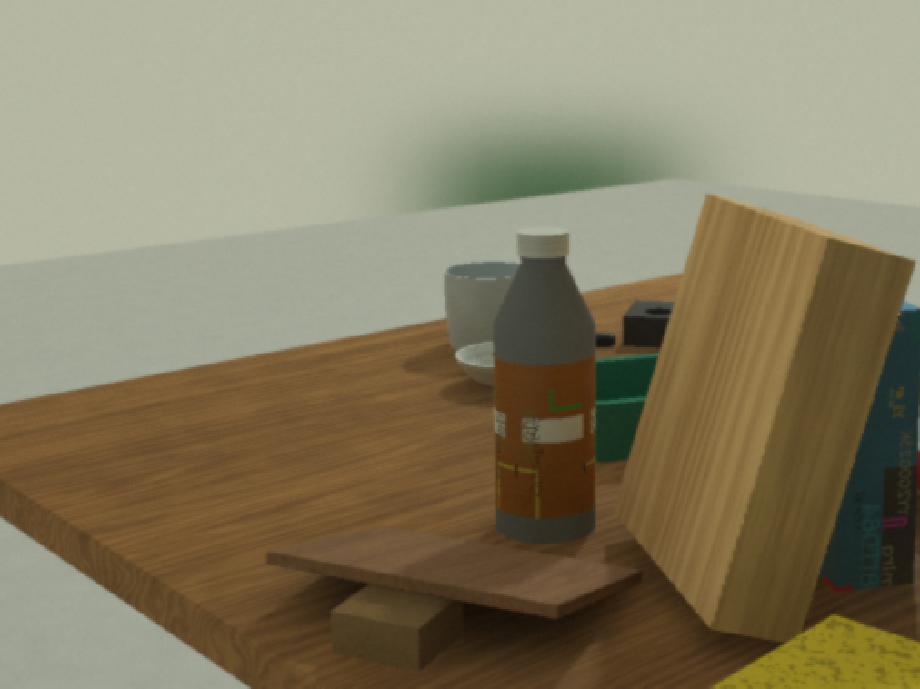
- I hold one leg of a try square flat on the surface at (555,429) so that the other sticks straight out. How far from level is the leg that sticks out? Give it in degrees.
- 0 deg
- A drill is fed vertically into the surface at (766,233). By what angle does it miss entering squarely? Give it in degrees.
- 73 deg
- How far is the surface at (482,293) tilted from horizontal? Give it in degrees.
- 89 deg
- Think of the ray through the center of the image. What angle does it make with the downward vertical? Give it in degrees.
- 76 deg
